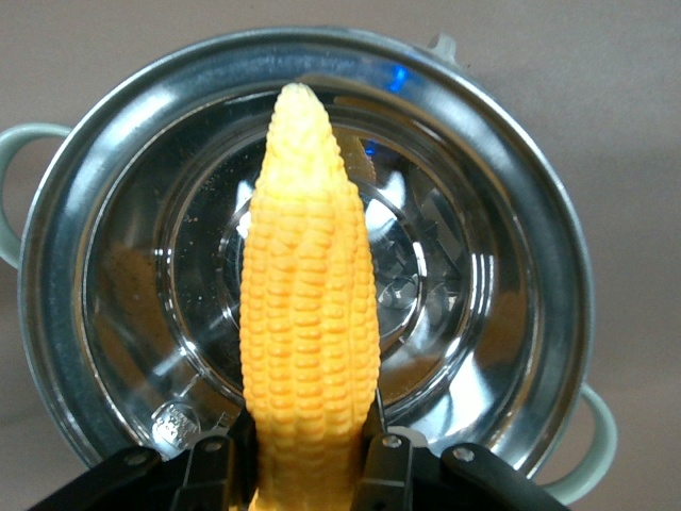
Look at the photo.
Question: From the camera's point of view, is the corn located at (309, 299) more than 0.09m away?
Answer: yep

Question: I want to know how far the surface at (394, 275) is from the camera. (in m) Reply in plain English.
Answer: About 0.23m.

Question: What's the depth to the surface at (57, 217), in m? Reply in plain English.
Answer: Somewhere near 0.16m.

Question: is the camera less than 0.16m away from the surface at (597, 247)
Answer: nope

